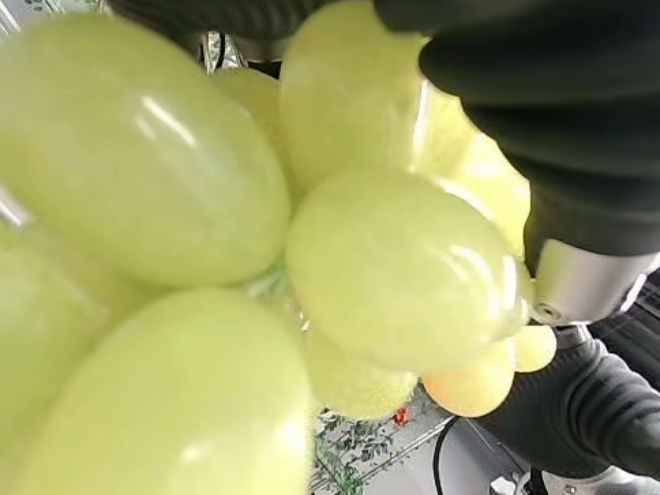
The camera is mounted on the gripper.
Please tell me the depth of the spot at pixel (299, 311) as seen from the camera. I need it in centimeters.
7.3
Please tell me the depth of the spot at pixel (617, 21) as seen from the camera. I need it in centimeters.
4.7
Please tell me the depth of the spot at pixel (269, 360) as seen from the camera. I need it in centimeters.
6.2
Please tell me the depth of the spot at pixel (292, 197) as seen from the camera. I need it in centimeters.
8.1
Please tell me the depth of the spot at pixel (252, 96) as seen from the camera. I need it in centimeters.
8.2
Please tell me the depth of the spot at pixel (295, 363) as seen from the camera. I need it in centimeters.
6.5
